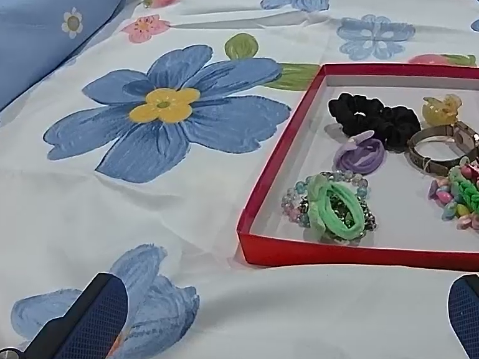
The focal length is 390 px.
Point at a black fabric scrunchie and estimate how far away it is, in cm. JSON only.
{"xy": [393, 125], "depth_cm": 32.9}
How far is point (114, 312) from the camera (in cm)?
9.5
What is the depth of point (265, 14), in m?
0.558
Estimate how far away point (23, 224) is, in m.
0.267
